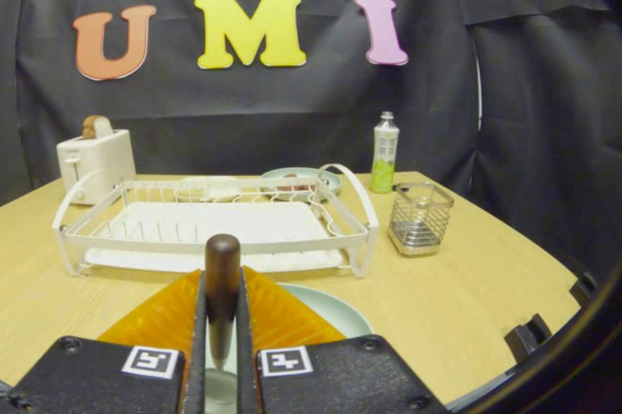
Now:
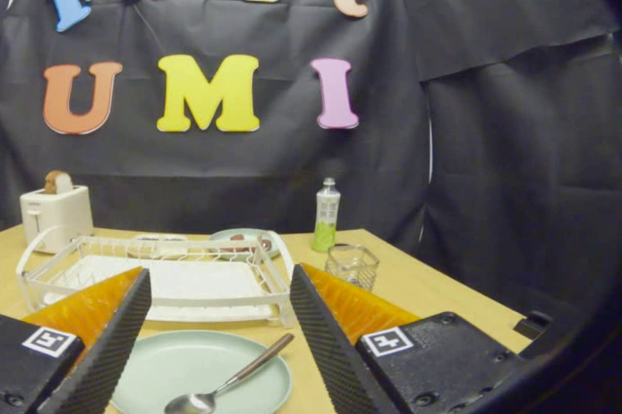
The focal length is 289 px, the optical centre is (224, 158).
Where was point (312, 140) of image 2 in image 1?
[363, 75]
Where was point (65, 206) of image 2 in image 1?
[106, 149]
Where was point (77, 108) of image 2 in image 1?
[111, 53]
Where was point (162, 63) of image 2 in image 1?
[198, 1]
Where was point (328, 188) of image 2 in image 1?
[387, 122]
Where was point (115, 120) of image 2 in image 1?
[153, 61]
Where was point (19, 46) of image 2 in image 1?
[43, 3]
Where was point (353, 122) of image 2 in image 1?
[403, 59]
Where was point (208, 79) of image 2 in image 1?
[249, 15]
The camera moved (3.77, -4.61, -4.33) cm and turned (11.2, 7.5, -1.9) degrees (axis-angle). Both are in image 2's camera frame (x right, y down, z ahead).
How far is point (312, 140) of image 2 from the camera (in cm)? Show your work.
Match in image 1: (363, 75)
Lens distortion: too large to triangulate
Depth by eye ≈ 97.2 cm
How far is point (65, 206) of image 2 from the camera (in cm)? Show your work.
Match in image 1: (106, 149)
Lens distortion: too large to triangulate
Depth by eye ≈ 60.1 cm
